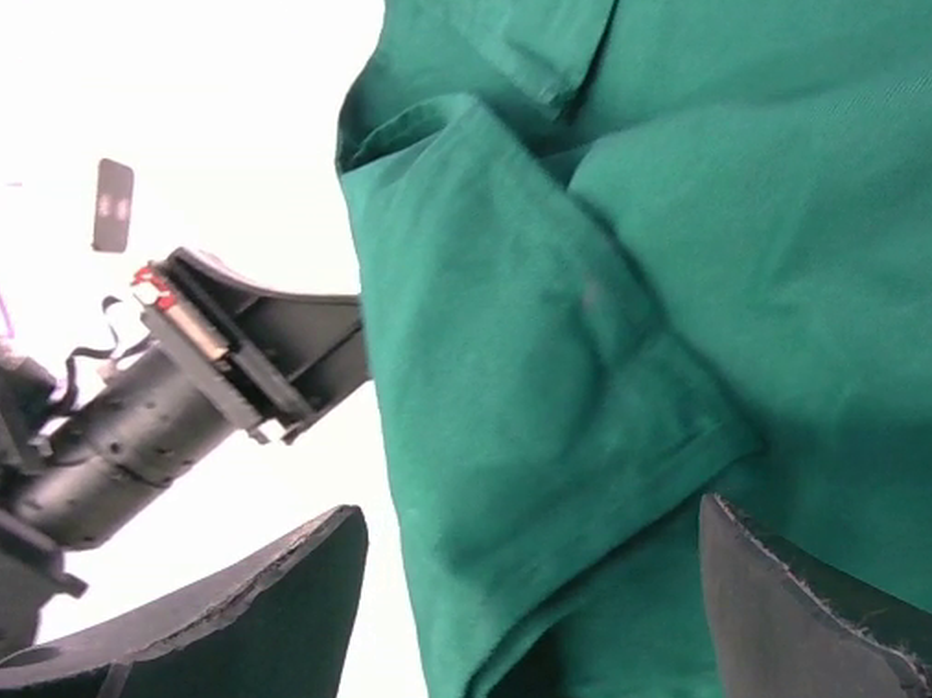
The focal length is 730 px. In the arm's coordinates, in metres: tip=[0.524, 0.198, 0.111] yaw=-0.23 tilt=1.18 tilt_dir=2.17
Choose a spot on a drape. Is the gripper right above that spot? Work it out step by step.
Drape: at (571, 435)
Spot straight below the gripper: (592, 505)
Offset right in the image ~ -0.010 m
Offset up in the image ~ 0.013 m
Image right, in the arm's axes = (cos(yaw), sin(yaw)) = (cos(-0.23), sin(-0.23)) = (0.974, -0.228)
Image up, in the arm's axes = (-sin(yaw), cos(yaw)) = (0.228, 0.974)
Move = offset right * image right + offset up * image up = -0.010 * (0.974, -0.228) + 0.013 * (0.228, 0.974) = (-0.007, 0.015) m
Target = tip + move = (0.524, 0.198) + (-0.007, 0.015) = (0.517, 0.213) m
Distance to move = sqrt((-0.007)**2 + 0.015**2) = 0.017 m
Lined up (within 0.02 m)? 0.017 < 0.02, so yes
